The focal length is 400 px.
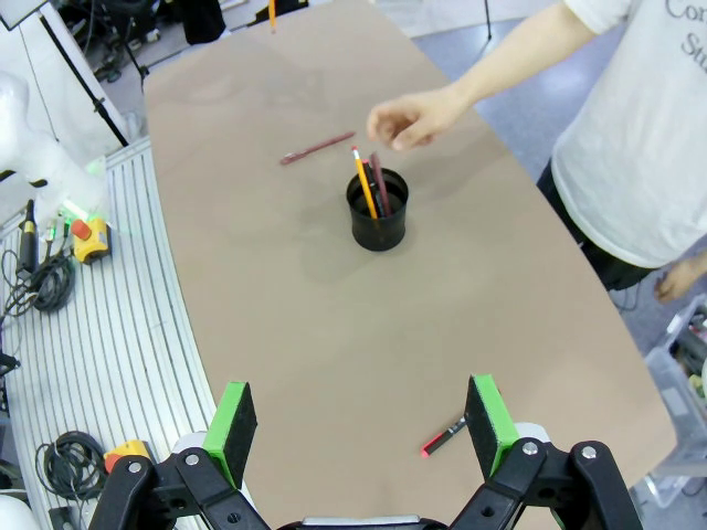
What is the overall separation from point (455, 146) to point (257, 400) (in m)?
0.524

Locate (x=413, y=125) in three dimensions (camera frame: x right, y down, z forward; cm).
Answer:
(8.3, -20.6, 52.1)

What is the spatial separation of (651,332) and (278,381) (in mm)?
1634

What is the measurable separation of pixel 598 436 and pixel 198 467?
56.8cm

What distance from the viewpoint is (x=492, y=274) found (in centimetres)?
57.0

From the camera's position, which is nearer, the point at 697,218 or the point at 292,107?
the point at 697,218

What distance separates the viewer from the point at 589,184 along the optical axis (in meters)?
0.648

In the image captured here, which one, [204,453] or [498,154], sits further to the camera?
[498,154]

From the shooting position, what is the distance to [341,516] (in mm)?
460

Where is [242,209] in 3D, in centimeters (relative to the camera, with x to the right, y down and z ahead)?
(-18.4, -11.0, 64.4)

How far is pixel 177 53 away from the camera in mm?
2338

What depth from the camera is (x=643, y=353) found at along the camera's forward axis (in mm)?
1358

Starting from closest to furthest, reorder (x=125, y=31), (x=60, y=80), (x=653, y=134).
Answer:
(x=653, y=134)
(x=60, y=80)
(x=125, y=31)

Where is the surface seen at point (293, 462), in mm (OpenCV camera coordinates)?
(-80, 249, 492)

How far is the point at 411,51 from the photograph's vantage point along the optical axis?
77.3 centimetres

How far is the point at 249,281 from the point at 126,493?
0.527m

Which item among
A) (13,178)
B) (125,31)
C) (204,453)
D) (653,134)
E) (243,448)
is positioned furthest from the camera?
(125,31)

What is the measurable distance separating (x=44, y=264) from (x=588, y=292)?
111.5 centimetres

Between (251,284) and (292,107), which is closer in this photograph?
(251,284)

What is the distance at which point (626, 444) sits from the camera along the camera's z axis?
45.4cm

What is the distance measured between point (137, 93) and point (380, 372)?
8.498ft

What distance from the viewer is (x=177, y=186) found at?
67.5 cm

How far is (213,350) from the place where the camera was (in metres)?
0.557
